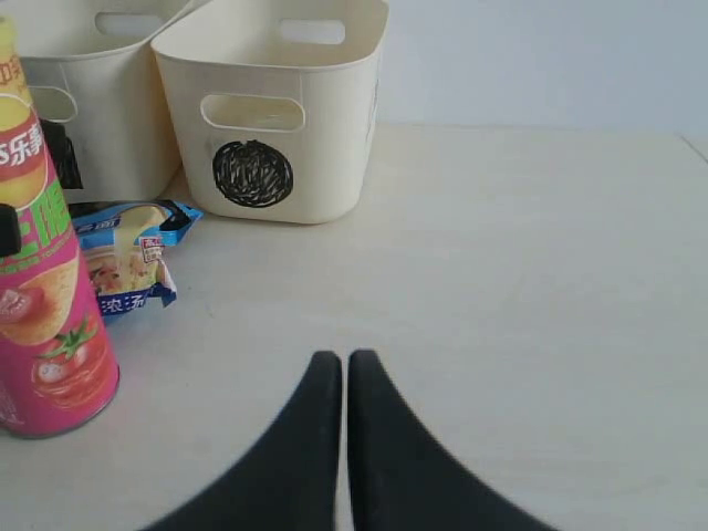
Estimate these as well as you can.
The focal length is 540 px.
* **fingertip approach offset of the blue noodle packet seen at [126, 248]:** 22.9 cm
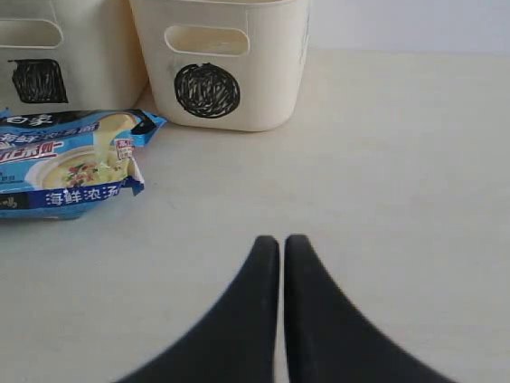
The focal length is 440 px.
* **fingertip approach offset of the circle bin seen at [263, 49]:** 31.6 cm
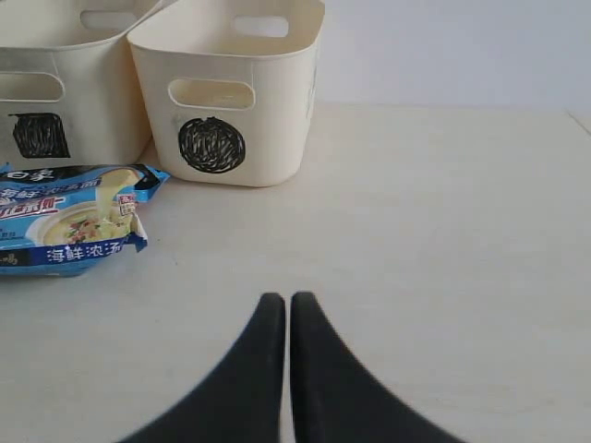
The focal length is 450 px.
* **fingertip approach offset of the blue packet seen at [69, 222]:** 22.1 cm
